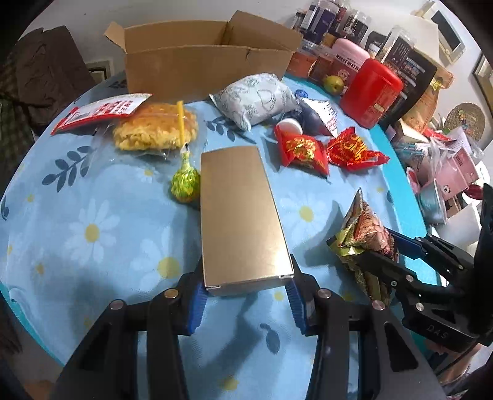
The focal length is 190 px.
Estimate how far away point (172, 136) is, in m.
0.141
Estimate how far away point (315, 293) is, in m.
0.077
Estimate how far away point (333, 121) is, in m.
0.193
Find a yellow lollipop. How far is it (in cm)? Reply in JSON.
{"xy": [185, 182], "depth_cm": 13.2}
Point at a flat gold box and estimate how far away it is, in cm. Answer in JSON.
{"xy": [240, 215], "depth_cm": 10.4}
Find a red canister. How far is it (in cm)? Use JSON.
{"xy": [370, 92], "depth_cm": 26.5}
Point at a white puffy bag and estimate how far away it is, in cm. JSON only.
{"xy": [256, 102], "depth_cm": 18.6}
